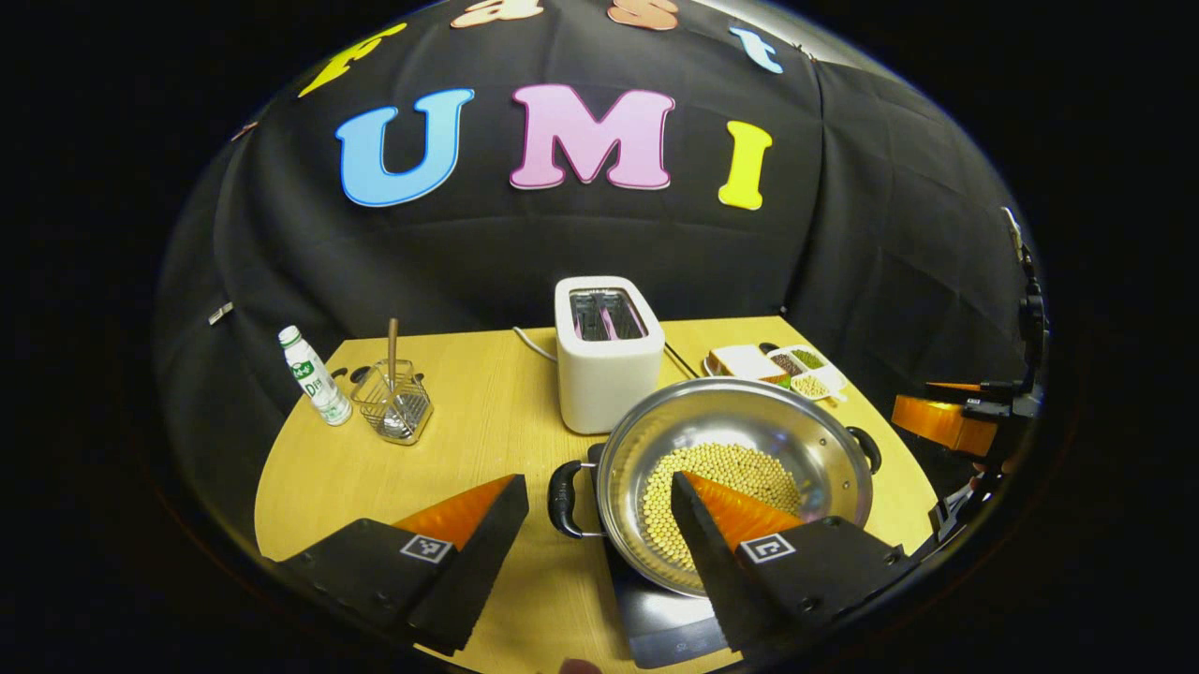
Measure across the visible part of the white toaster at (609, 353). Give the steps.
Actual span ≈ 11.1 cm
Edges: (557, 356), (662, 351)
Apparent span = √((662 − 557)² + (356 − 351)²) = 105 px
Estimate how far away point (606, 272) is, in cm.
71.0
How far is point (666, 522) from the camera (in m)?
0.218
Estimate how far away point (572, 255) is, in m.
0.664
